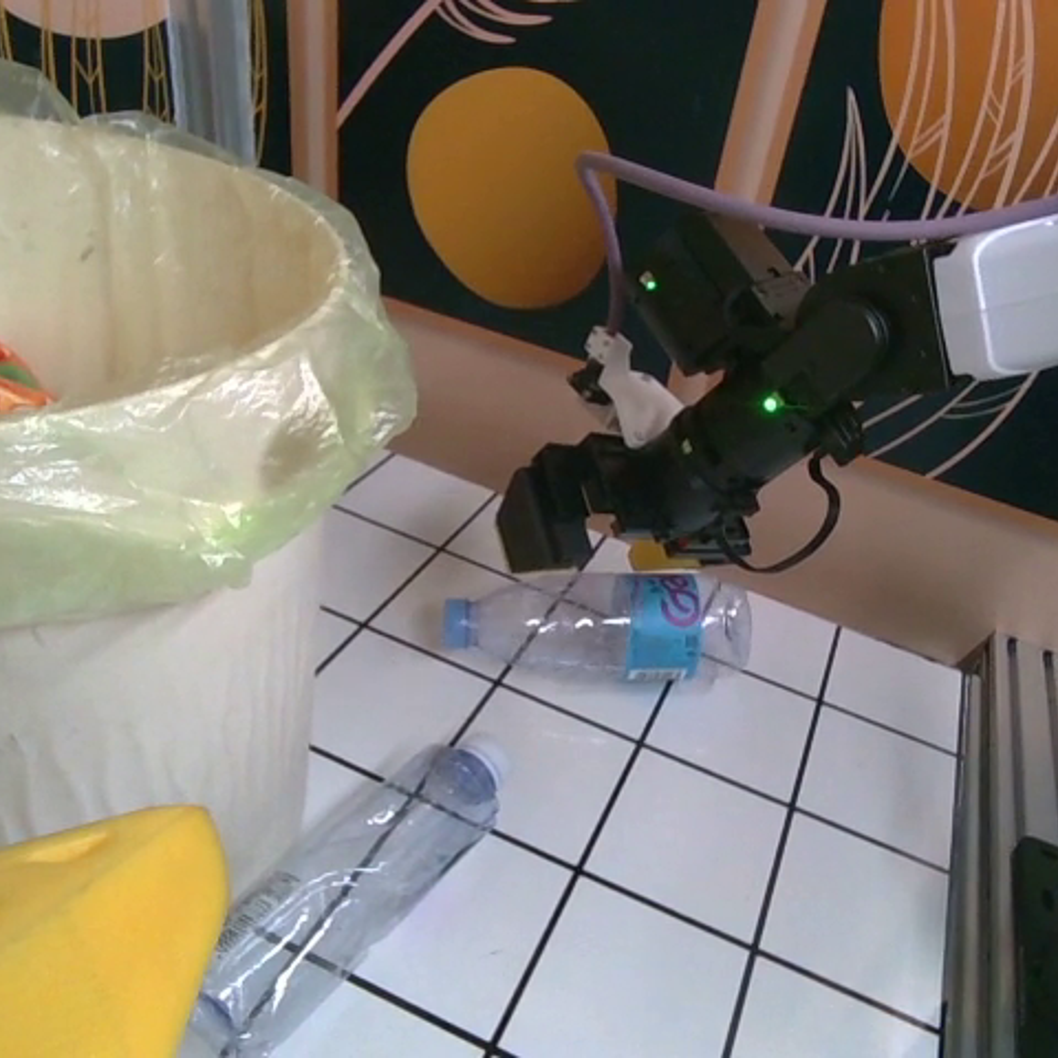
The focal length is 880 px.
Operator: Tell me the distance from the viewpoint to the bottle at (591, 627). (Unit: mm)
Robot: Roughly 575 millimetres.
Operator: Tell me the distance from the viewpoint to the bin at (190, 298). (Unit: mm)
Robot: Roughly 394 millimetres.
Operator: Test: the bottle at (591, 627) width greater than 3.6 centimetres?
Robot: Yep.
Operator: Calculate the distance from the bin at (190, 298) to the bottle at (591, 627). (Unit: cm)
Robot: Roughly 30.2 centimetres.
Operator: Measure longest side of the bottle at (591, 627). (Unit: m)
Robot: Roughly 0.212 metres.
